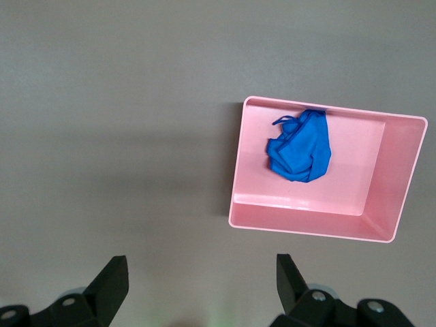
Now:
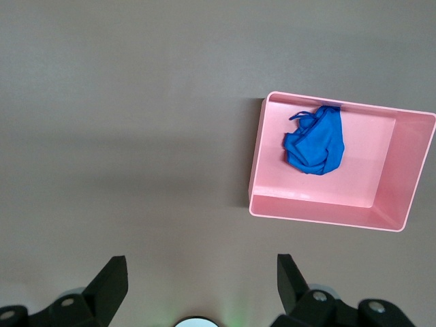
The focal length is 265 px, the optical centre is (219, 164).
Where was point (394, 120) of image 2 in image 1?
[383, 125]
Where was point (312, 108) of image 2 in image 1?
[296, 112]
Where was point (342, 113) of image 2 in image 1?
[328, 117]
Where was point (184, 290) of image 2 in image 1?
[167, 302]
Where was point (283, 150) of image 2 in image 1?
[266, 156]
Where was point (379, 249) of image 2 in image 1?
[371, 259]
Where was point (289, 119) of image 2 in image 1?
[272, 124]
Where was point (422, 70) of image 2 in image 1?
[412, 71]
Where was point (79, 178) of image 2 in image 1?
[55, 188]
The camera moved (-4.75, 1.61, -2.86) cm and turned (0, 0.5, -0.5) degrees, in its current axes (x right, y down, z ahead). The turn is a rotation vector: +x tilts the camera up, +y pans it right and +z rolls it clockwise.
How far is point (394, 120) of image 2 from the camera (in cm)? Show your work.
Match in image 1: (383, 125)
Lens distortion: small
Corrected for the turn = (383, 125) rotated by (0, -0.5, 0.5) degrees = (380, 127)
Parallax in x = 380 - 394 = -14 px
Pixels from centre = 380 - 219 = 161 px
Depth = (focal length * move right - pixels from centre * move ahead) / parallax = (265 * (-4.75) - 161 * (-2.86)) / (-14) = (-1258.75 - (-460.46)) / (-14) = -798.29 / (-14) = 57.0 cm
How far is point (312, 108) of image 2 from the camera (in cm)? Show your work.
Match in image 1: (296, 112)
Lens distortion: small
Corrected for the turn = (296, 112) rotated by (0, -0.5, 0.5) degrees = (294, 113)
Parallax in x = 294 - 312 = -18 px
Pixels from centre = 294 - 219 = 75 px
Depth = (focal length * move right - pixels from centre * move ahead) / parallax = (265 * (-4.75) - 75 * (-2.86)) / (-18) = (-1258.75 - (-214.5)) / (-18) = -1044.25 / (-18) = 58.0 cm
